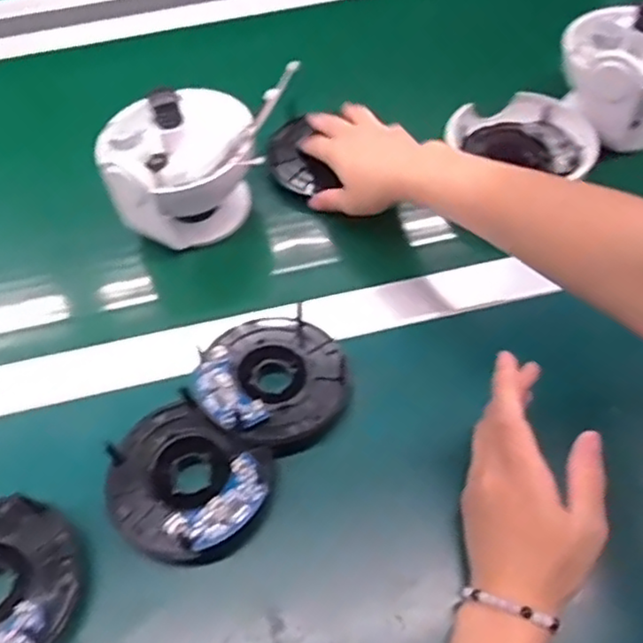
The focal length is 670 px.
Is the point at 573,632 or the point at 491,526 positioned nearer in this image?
the point at 491,526

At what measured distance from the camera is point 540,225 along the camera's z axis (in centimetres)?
40.0

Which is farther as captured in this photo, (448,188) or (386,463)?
(386,463)

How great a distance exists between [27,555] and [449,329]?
32.4 cm

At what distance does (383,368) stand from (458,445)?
0.091 metres

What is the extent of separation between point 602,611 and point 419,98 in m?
0.674

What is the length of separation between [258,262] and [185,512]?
0.860 ft

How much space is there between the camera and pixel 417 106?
36.96 inches

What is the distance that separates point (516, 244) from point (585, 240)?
0.168 ft

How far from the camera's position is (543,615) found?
0.338 m

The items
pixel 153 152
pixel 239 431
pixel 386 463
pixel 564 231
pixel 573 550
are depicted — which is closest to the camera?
pixel 573 550

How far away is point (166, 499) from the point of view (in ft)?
1.365

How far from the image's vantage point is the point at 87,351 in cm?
50.6

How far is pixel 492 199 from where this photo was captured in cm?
42.5

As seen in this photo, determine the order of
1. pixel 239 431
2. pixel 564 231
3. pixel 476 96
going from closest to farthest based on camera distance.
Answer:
1. pixel 564 231
2. pixel 239 431
3. pixel 476 96

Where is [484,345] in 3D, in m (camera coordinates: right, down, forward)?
(0.124, 0.019, 0.515)

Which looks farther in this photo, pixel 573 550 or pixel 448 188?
pixel 448 188

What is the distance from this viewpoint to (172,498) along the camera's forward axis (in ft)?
1.367

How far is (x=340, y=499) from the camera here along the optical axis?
587 millimetres

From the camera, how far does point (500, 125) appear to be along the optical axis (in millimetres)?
602

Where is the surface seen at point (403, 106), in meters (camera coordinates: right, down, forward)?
(0.113, -0.296, 0.929)

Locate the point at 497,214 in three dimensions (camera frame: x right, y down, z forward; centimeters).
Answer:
(11.0, -6.7, 42.2)

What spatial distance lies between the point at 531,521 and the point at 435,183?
22.6 centimetres
